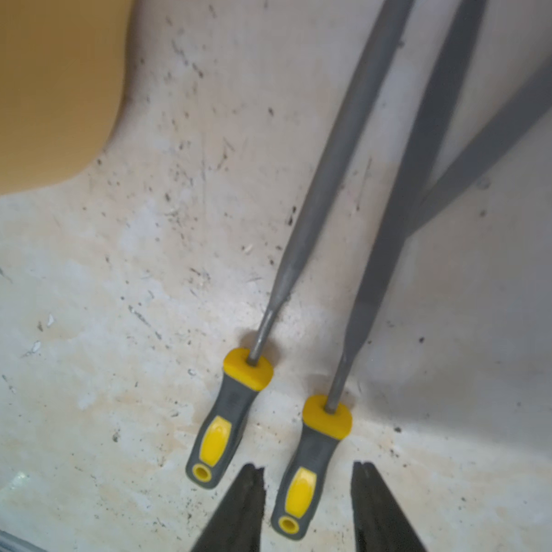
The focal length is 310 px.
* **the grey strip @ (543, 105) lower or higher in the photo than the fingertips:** Higher
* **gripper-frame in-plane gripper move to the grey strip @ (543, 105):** Right 4.8 cm and up 9.1 cm
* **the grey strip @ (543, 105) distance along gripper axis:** 1.2 cm
